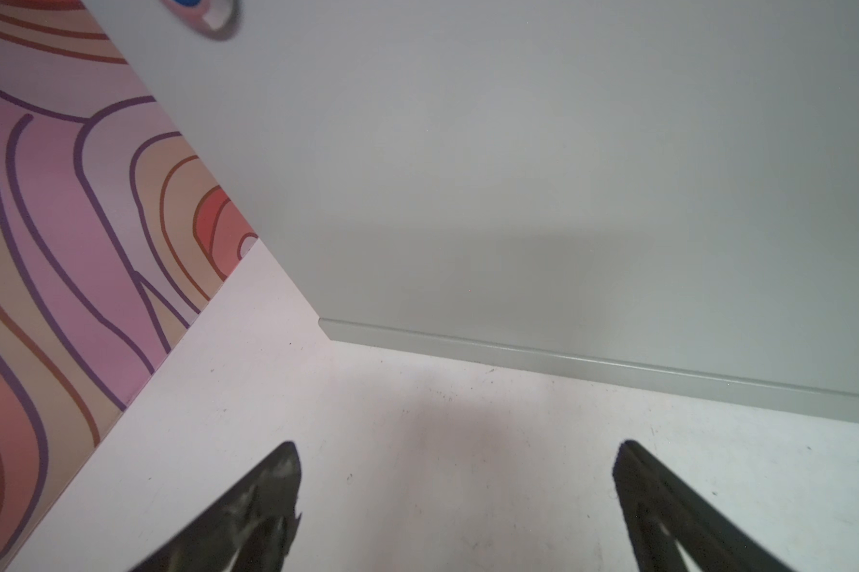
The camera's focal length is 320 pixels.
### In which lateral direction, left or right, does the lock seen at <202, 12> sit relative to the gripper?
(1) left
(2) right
(1)

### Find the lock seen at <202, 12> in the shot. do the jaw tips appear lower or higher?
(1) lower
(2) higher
(1)

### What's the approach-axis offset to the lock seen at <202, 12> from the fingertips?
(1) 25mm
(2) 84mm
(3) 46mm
(3)

